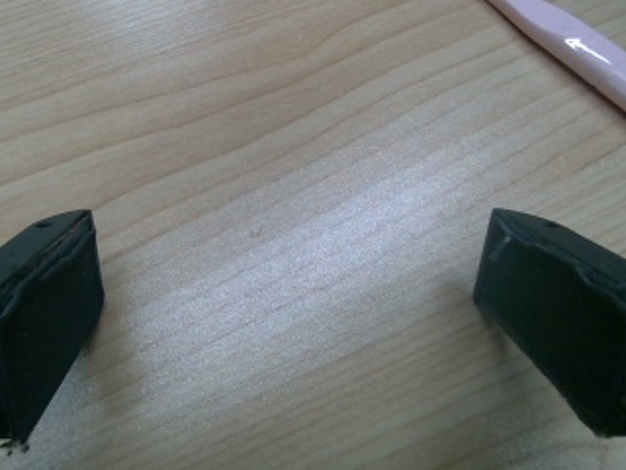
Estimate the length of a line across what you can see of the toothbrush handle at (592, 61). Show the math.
Real span ≈ 1.4 cm
Edges: (581, 76), (609, 41)
Span in the image = √((609 − 581)² + (76 − 41)²) = 45 px
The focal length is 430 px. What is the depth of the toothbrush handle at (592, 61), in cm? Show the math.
Distance from the camera = focal length × real span ÷ span in the image = 430 × 1.4 ÷ 45 = 13.4 cm
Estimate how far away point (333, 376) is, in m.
0.095
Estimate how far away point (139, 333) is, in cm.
9.8
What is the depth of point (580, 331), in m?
0.067
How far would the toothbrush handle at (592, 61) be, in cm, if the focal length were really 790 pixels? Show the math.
Distance from the camera = focal length × real span ÷ span in the image = 790 × 1.4 ÷ 45 = 24.6 cm
